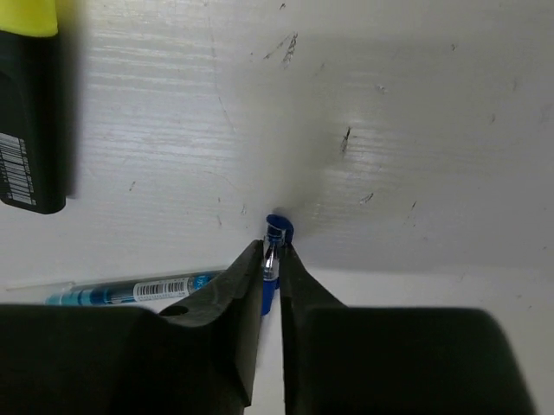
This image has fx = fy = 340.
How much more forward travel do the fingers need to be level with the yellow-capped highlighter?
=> 0.2in.
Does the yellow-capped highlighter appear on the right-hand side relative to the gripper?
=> No
